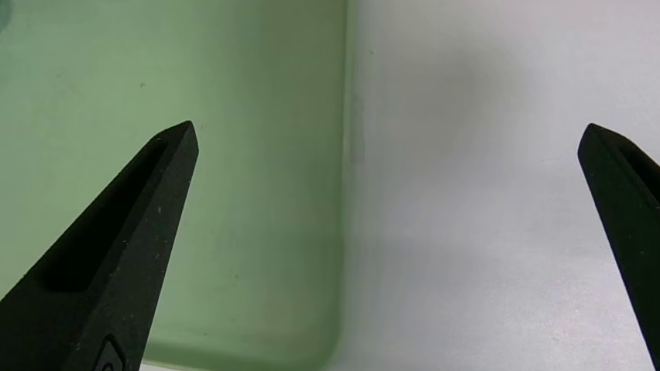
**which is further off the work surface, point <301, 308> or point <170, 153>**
point <170, 153>

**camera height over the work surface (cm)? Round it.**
24 centimetres

